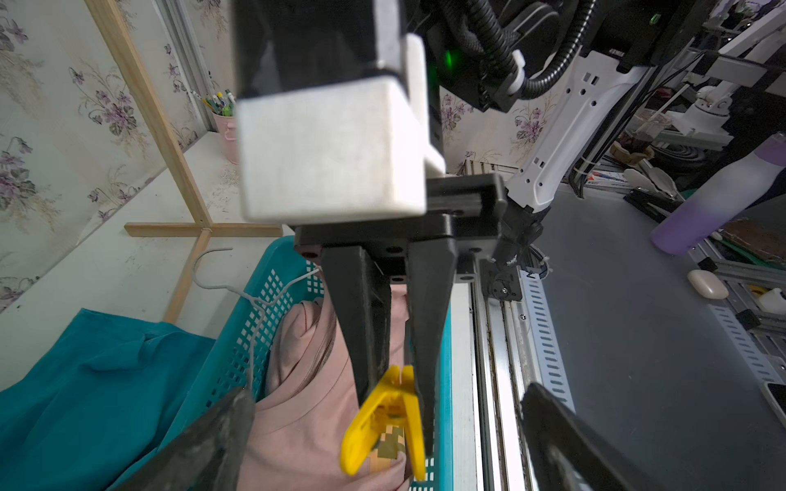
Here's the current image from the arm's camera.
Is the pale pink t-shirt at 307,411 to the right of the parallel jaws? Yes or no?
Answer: no
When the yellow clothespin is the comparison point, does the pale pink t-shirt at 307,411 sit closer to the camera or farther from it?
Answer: farther
